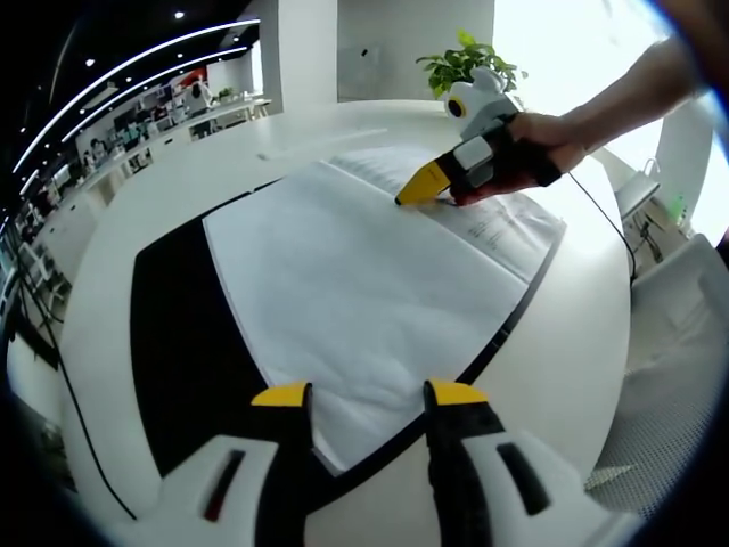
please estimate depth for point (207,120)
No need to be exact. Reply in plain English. From where the picture was taken, point (207,120) is about 1.46 m away.
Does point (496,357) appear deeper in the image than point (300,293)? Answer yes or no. No
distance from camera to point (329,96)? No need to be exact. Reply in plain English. The camera sees point (329,96) at a depth of 2.33 m.
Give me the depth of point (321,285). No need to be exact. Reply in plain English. The depth of point (321,285) is 0.17 m.
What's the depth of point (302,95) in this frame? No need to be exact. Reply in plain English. Point (302,95) has a depth from the camera of 2.10 m.
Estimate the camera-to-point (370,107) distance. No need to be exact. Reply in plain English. Looking through the camera, point (370,107) is about 0.79 m away.
